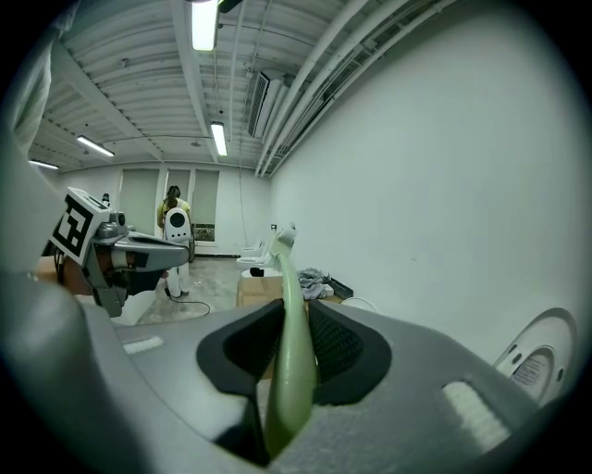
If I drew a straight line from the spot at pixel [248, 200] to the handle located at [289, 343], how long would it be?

Looks like 386 cm.

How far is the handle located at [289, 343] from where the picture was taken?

I'd estimate 8 cm.

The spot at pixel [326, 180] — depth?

Roughly 132 cm from the viewpoint.

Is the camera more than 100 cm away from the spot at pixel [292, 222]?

Yes.

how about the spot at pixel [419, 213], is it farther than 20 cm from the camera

Yes.

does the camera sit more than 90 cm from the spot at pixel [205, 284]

Yes.

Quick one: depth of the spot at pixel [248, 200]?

362 cm from the camera.

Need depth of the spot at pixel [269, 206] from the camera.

It's roughly 367 cm from the lens.

